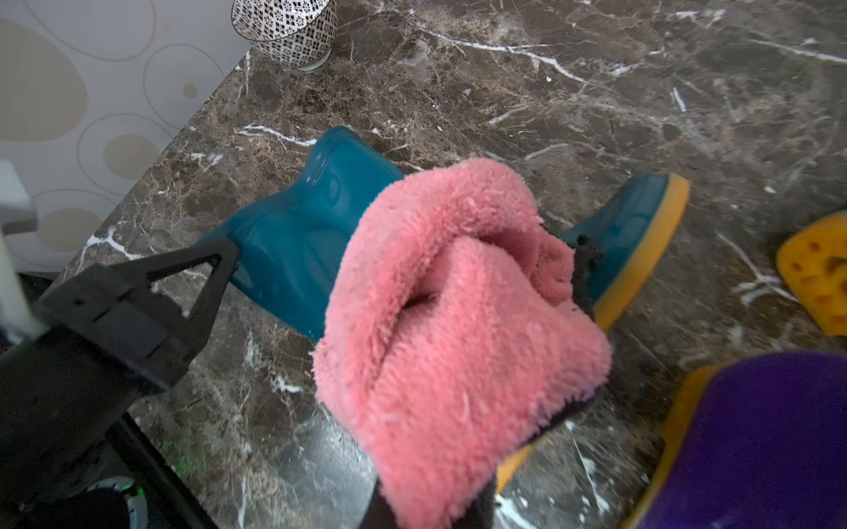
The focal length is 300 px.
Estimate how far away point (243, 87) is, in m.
0.37
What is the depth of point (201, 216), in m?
0.33
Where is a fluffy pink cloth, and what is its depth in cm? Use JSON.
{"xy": [460, 348], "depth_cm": 6.5}
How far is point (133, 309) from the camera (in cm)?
15.1
